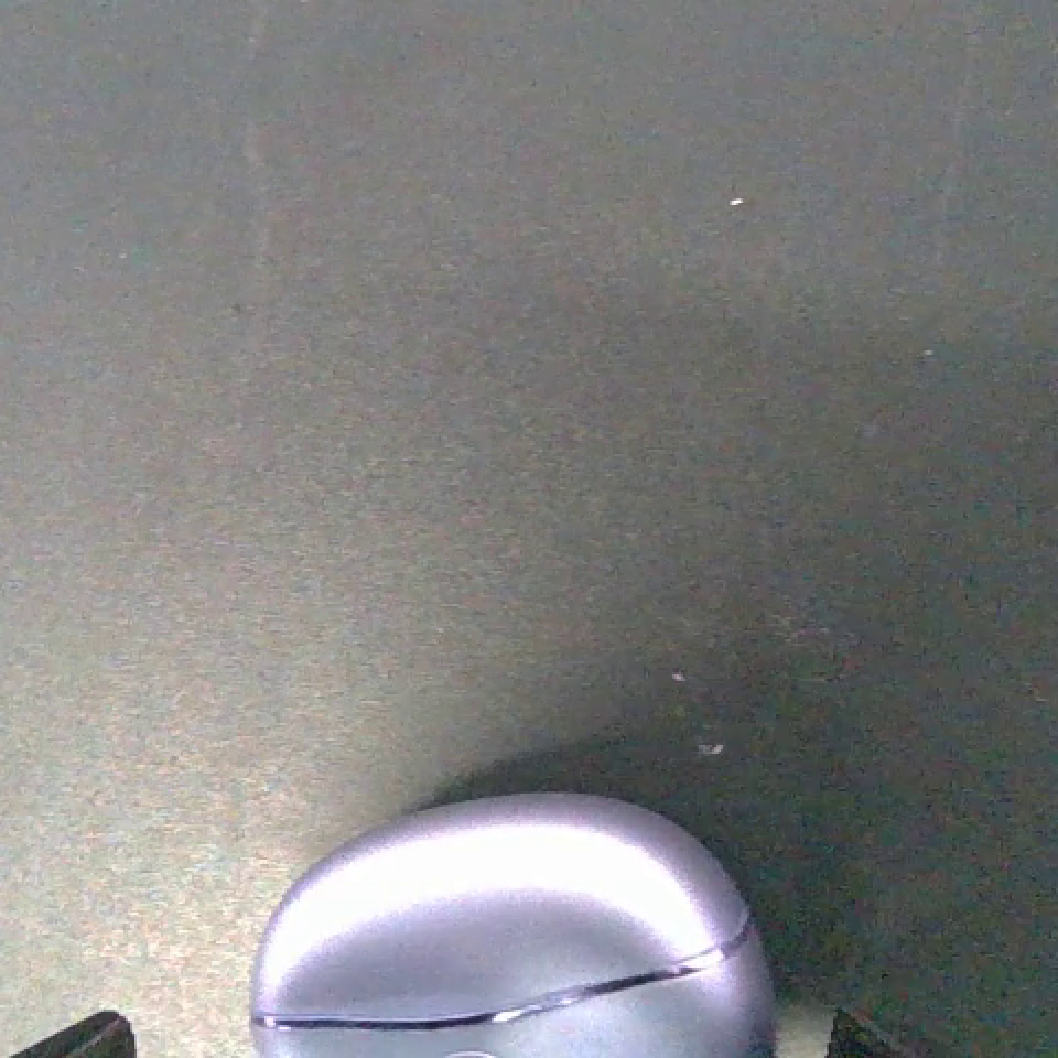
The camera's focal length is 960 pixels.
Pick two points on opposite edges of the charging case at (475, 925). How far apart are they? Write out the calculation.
Real size ≈ 5.9 cm
Opposite edges: (267, 925), (752, 925)
Size in the image = 752 - 267 = 485 px
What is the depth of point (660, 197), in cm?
13.3
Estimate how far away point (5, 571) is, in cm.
16.6
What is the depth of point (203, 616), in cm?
15.2
